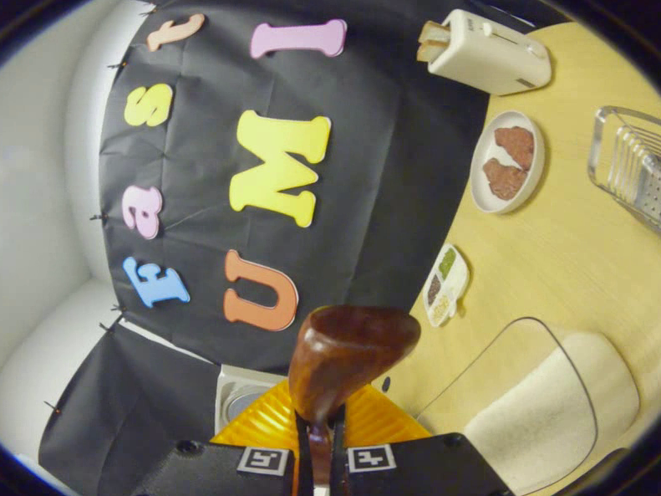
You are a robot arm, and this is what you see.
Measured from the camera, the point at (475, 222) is 0.536m away.
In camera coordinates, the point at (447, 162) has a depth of 0.671m.
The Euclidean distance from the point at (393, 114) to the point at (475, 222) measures 0.397m.
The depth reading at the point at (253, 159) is 0.792m.
